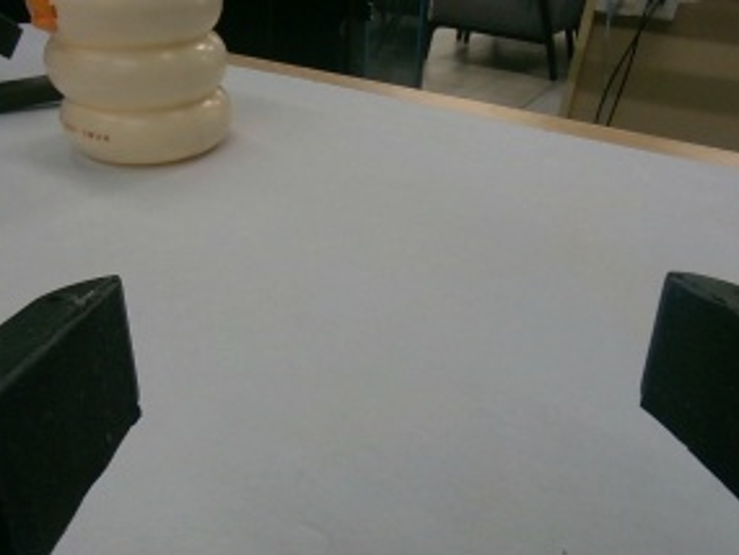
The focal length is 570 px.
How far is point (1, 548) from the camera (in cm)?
6.3
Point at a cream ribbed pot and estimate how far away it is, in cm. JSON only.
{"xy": [138, 89], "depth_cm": 30.4}
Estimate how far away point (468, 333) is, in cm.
21.7
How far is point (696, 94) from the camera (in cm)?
126.6
